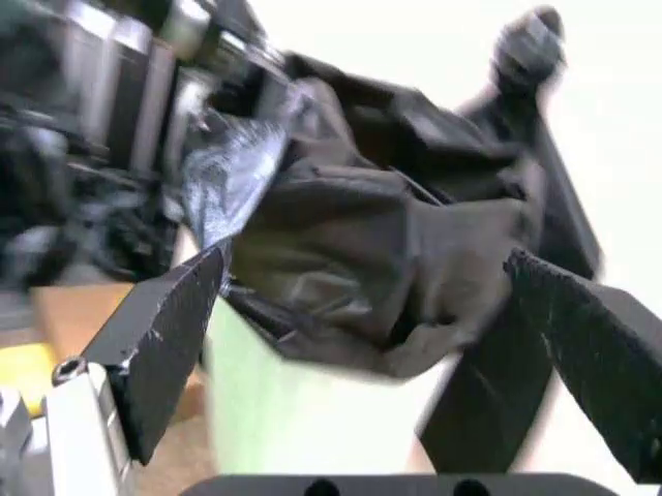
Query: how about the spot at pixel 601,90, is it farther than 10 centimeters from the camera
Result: yes
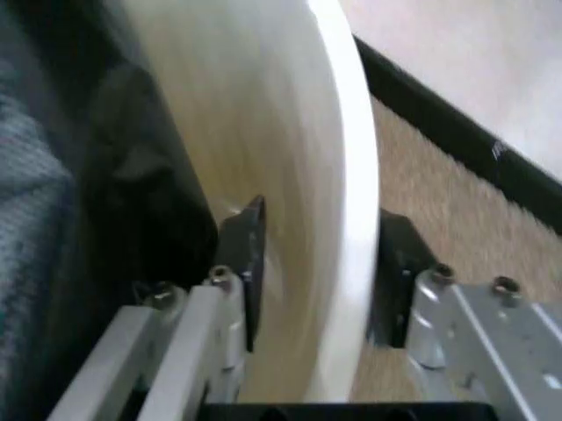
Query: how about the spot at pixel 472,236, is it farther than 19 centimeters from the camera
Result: yes
